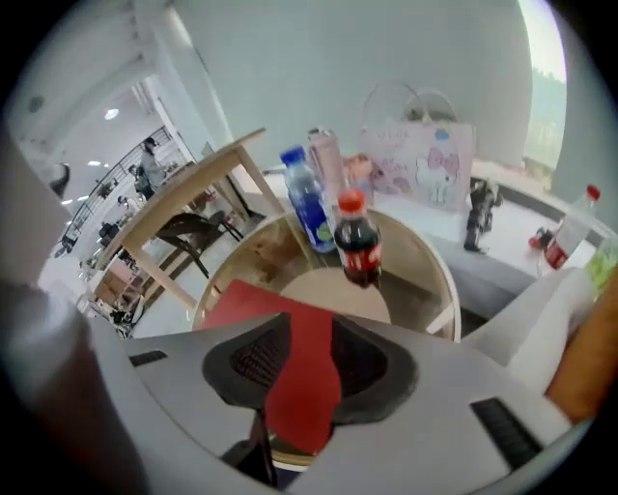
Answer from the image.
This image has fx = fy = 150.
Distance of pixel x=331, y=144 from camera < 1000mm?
Yes
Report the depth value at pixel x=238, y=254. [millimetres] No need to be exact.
471
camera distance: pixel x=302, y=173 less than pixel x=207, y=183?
Yes
